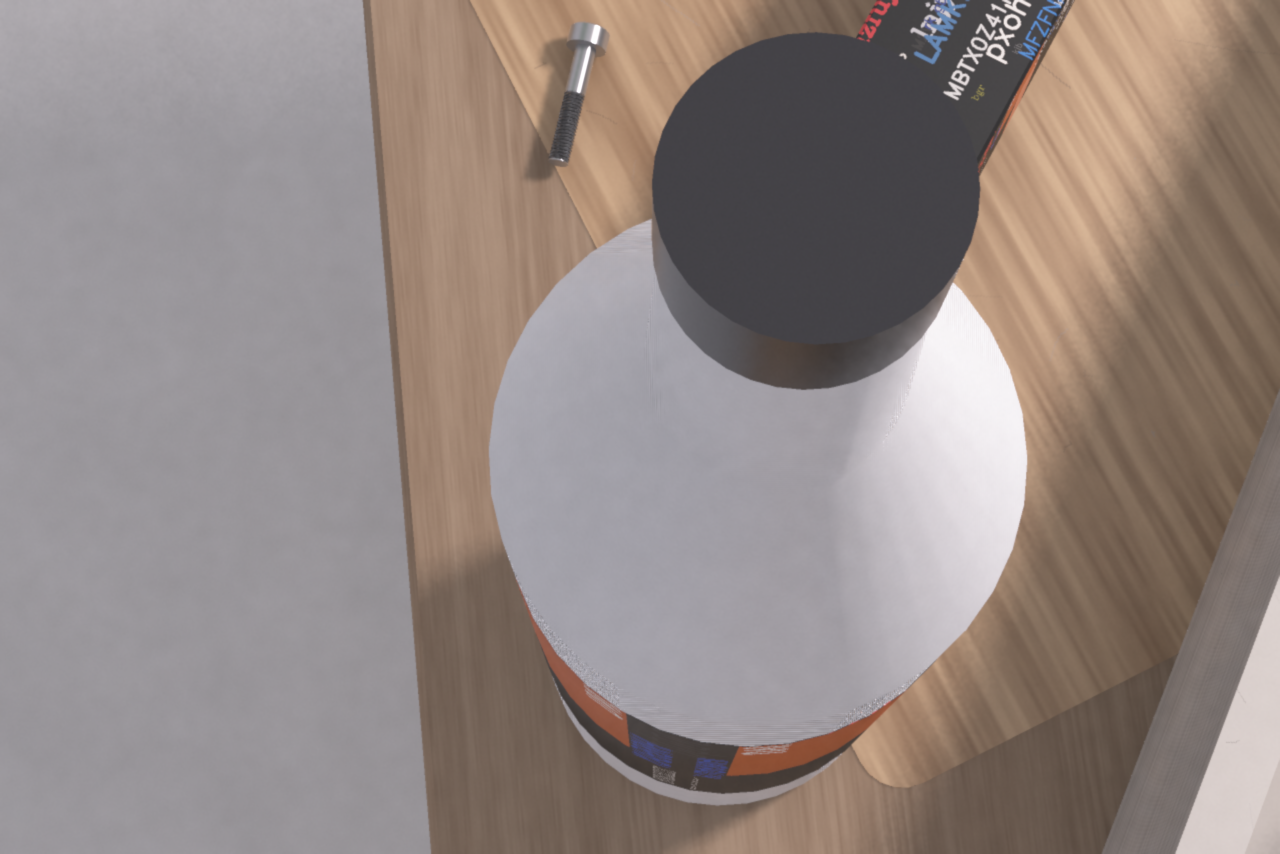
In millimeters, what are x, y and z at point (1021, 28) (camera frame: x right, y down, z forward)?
(82, -85, 480)

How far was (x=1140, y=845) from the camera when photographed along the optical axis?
449mm

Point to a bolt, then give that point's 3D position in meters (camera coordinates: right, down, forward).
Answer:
(584,51), at (-0.013, -0.087, 0.522)

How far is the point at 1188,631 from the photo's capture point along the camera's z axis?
49.6 centimetres

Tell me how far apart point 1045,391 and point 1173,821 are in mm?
118

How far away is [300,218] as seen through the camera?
142.2cm

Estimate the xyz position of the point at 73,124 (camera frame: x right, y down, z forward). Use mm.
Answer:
(-363, -194, 1437)

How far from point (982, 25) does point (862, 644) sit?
22.1cm

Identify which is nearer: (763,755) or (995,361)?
(995,361)

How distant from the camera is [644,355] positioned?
26.4 cm

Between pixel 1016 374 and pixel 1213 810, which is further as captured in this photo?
pixel 1016 374

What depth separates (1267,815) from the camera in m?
0.486

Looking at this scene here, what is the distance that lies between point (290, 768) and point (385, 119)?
0.877 m

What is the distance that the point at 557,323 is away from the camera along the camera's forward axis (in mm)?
306

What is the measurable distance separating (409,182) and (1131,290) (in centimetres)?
16.9

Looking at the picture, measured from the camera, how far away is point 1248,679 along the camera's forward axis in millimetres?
421

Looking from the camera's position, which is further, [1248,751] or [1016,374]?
[1016,374]

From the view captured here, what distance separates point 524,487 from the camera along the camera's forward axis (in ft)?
1.000
